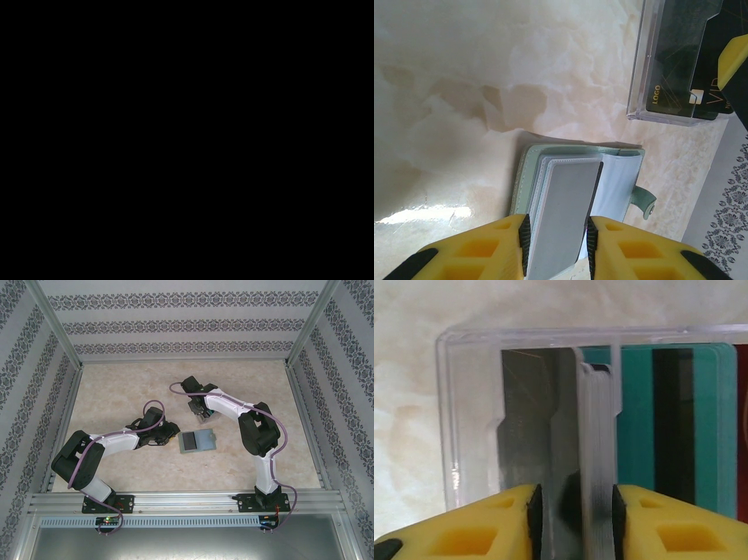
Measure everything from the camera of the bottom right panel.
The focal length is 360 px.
Q1. What distance is the upright grey card at (596, 419) from the robot's fingertips (cm)? Answer in JSON.
A1. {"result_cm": 2.3}

